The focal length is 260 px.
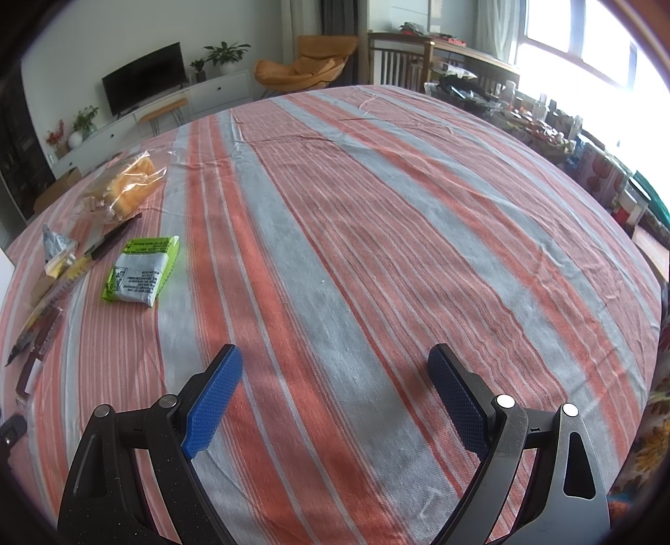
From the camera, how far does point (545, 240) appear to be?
16.8 cm

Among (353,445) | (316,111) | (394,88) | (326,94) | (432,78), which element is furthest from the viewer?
(432,78)

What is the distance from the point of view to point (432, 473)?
83 millimetres

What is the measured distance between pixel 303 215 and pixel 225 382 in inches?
5.06

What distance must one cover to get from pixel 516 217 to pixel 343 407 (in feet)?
0.695

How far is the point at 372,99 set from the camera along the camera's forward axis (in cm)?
39.2

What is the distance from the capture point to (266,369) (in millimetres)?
117

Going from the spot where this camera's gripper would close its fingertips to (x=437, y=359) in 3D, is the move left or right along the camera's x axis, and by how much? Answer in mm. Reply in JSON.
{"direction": "right", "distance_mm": 44}

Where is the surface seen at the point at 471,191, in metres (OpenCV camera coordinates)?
(0.129, -0.080, 0.204)

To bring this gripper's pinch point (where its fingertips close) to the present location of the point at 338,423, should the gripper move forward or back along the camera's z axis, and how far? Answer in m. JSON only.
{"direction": "back", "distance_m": 0.029}

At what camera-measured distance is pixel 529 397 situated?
97mm

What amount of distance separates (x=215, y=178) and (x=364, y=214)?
0.156 metres

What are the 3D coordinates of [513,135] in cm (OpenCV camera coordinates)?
(43.6, -34.2, 43.5)

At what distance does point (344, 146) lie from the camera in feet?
0.841

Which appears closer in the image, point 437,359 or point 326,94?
point 437,359

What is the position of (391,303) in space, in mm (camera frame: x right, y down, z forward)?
(33, 14, 137)

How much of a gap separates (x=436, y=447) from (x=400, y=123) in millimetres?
370

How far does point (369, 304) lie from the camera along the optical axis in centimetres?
13.7

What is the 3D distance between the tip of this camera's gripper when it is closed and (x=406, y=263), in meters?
0.068

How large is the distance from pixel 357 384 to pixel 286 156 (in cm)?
22.8

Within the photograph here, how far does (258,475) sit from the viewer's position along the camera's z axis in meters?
0.085

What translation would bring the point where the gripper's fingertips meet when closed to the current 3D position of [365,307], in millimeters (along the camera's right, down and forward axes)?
(17, -21, 7)

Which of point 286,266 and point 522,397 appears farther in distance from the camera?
point 286,266

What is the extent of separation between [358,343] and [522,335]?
0.100 m

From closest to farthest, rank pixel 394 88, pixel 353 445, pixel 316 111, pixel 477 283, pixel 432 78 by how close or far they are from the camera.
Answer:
pixel 353 445 < pixel 477 283 < pixel 316 111 < pixel 394 88 < pixel 432 78

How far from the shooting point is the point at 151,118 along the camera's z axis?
1542 millimetres

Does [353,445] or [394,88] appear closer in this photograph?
[353,445]
